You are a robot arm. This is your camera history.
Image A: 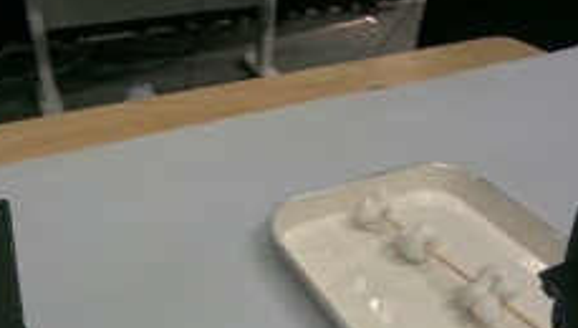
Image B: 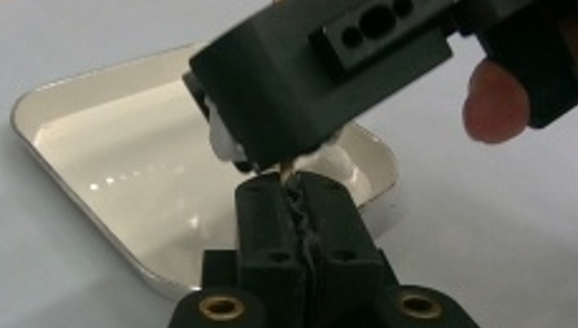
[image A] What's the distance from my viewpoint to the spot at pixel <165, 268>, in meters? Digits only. 0.296
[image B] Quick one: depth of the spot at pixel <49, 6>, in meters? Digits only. 0.369
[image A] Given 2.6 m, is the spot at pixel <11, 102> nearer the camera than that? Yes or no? yes
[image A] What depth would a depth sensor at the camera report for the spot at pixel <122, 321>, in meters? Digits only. 0.262
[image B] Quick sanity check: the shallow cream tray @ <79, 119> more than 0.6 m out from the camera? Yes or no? no
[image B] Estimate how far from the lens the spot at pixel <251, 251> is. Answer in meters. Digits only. 0.082
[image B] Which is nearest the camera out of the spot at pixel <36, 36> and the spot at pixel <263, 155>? spot at pixel <263, 155>
